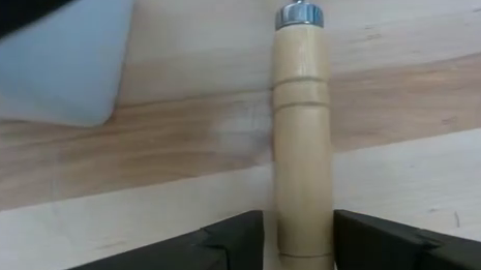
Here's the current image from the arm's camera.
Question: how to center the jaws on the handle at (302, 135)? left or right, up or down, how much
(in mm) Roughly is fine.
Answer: 0 millimetres right, 31 millimetres up.

